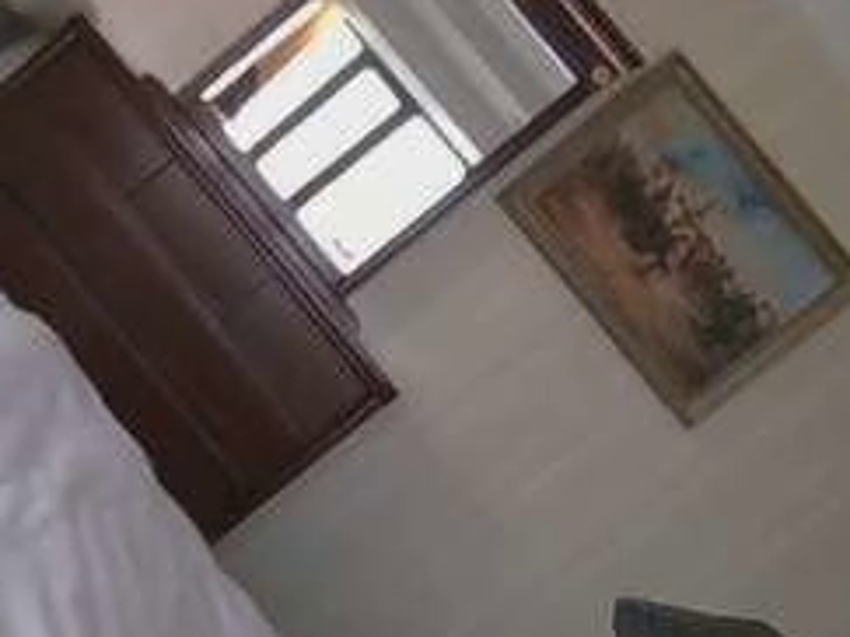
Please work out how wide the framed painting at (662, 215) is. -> about 81 cm
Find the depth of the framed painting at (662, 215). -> about 365 cm
